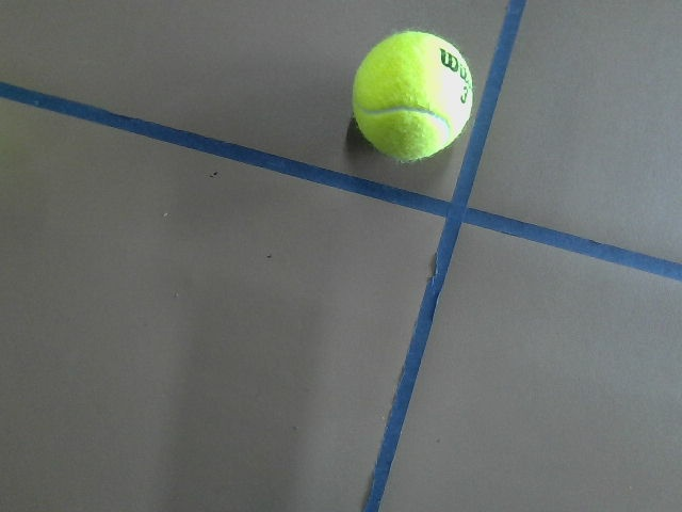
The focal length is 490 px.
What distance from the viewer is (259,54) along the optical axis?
12.66 inches

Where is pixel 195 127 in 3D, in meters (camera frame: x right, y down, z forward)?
(-0.097, -0.084, 0.326)

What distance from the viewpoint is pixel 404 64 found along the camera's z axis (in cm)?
25.4

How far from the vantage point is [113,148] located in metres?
0.329

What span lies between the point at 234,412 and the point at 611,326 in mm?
252

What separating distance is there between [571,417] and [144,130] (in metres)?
0.337

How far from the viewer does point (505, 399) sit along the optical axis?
12.62 inches

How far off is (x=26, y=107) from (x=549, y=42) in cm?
34.7

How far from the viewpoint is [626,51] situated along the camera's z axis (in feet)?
1.010

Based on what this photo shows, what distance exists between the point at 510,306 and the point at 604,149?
115 mm

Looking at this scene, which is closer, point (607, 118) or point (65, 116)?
point (607, 118)

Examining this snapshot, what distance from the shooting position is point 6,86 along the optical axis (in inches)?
13.06

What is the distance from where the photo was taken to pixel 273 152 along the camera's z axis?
323mm

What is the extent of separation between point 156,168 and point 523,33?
0.830ft

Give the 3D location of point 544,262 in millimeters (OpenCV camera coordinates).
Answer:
(129, 5, 316)

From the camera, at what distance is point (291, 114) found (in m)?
0.322

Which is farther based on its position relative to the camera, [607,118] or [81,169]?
[81,169]

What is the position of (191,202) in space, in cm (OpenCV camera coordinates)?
(-10.0, -3.5, 32.8)

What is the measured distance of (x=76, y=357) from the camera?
1.102ft

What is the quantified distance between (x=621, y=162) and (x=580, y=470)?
200 mm
